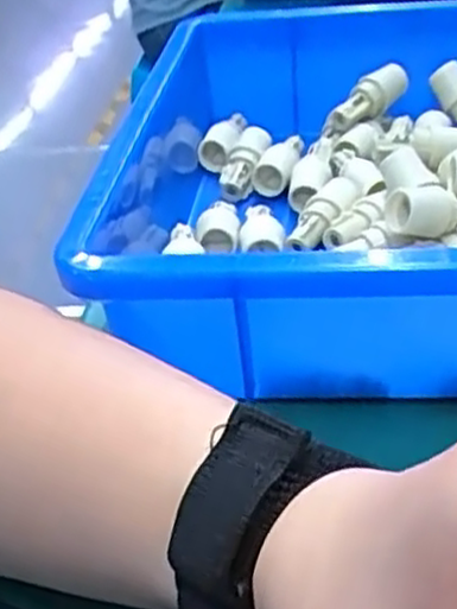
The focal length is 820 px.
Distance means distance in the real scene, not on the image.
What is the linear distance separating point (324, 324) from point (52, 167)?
126.8 centimetres

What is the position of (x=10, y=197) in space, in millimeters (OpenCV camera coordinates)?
(-409, -197, 1587)

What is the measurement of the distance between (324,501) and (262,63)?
423 millimetres

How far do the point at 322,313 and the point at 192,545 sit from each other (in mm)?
129

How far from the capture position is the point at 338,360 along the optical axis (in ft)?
1.051

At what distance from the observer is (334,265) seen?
28.0cm

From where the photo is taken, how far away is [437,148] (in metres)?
0.434

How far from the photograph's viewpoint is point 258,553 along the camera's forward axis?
17.1cm

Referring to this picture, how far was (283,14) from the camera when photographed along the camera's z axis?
0.508 meters

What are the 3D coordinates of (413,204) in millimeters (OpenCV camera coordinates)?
(84, -44, 376)

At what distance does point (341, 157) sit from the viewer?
0.477 meters

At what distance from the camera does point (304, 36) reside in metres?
0.519

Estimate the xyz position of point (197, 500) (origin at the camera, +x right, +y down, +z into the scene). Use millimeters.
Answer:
(-7, 46, 190)

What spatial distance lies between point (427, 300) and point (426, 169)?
0.161m

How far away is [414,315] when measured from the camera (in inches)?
11.43

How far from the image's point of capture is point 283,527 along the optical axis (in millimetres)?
171

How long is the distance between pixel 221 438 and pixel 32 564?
0.343 feet

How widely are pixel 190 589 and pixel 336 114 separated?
364mm
